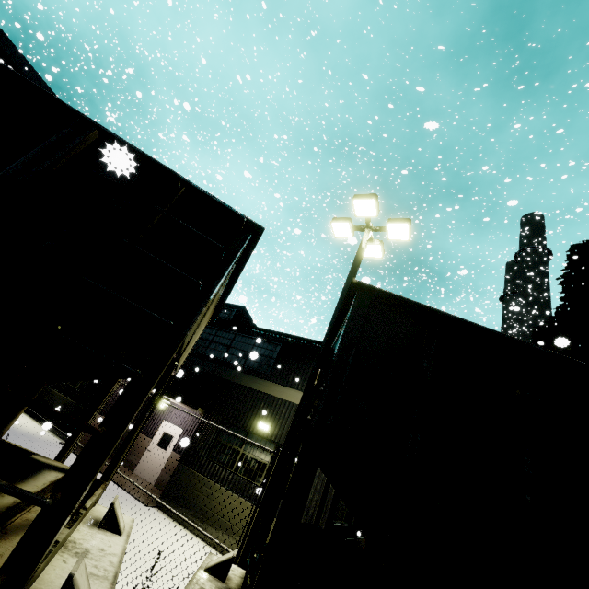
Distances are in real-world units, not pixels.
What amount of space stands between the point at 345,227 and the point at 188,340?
7.66 metres

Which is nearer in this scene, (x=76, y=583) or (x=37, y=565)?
(x=37, y=565)

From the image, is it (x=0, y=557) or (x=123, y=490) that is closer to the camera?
(x=0, y=557)

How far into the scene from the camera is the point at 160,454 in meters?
14.1

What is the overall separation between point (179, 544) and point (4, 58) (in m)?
25.3

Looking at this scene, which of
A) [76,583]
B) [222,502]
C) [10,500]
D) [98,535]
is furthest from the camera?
[222,502]

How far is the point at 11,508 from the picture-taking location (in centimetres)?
227

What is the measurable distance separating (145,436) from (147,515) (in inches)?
235

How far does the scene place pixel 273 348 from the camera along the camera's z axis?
1341cm

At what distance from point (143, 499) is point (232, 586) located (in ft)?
32.4

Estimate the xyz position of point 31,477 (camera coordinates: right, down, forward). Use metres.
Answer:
(-2.63, 1.83, 2.95)

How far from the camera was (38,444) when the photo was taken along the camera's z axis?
38.0ft

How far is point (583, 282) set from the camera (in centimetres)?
1531

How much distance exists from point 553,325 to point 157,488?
70.5 feet

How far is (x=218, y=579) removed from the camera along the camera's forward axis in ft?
10.8

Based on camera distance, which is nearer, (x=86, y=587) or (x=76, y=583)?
(x=76, y=583)

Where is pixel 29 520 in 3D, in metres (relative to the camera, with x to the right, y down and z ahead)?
(-2.40, 2.05, 2.67)

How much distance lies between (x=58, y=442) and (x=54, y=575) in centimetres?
1489

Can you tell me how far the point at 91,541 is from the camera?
284 centimetres

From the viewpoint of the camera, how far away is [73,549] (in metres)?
2.57

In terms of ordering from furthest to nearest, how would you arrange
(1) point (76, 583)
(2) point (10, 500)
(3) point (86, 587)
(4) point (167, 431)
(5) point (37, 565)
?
(4) point (167, 431)
(2) point (10, 500)
(3) point (86, 587)
(1) point (76, 583)
(5) point (37, 565)

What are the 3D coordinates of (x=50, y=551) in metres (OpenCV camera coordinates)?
(-1.62, 1.70, 1.95)

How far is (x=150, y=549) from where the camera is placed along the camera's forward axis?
290 inches
